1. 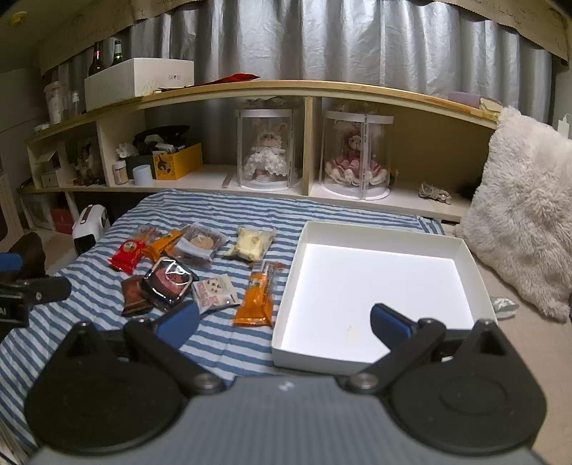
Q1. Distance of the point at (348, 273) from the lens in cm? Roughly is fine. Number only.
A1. 46

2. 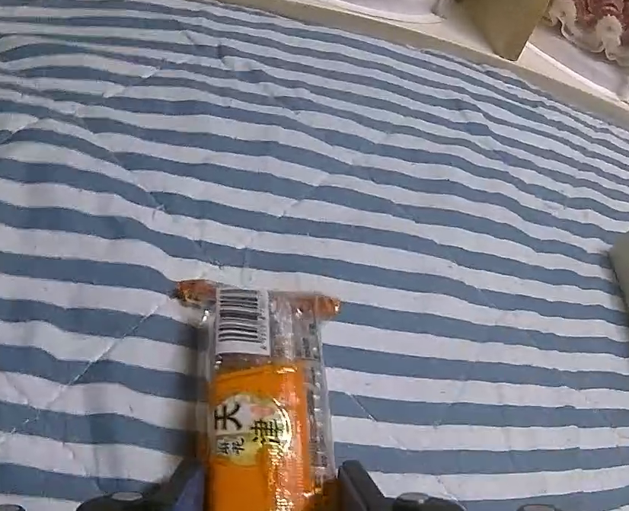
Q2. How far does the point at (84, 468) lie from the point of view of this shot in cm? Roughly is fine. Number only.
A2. 16

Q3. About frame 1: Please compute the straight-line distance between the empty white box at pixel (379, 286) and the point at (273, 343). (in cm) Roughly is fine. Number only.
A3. 22

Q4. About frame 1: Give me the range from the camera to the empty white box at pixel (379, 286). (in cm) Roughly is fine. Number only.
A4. 43

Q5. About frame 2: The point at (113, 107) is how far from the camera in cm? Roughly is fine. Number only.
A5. 27

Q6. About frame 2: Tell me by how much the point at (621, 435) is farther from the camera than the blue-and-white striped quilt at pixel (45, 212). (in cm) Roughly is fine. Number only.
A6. 5

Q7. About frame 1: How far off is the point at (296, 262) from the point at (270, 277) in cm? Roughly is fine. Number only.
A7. 5

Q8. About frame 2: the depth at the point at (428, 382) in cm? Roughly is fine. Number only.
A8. 23

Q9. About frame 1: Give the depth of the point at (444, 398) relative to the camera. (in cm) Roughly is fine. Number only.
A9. 4

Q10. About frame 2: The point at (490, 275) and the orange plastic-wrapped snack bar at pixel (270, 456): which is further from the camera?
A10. point at (490, 275)

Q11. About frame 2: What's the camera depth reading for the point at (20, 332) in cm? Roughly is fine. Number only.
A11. 18

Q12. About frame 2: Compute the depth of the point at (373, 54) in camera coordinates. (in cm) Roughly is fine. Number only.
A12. 38

